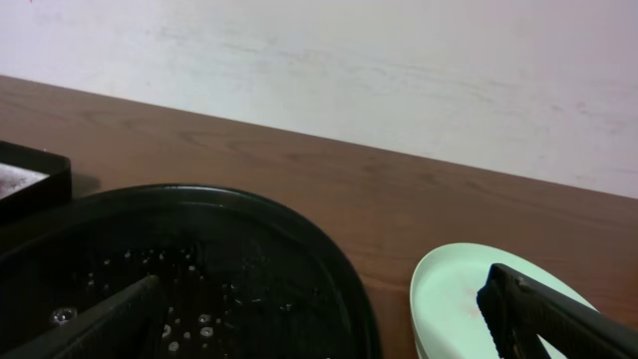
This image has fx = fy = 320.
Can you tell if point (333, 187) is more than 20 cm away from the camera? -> yes
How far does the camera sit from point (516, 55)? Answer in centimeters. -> 50.7 cm
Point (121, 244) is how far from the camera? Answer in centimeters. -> 32.3 cm
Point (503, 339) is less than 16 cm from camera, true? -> yes
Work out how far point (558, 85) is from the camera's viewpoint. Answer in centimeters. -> 51.5 cm
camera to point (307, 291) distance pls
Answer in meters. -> 0.304 m
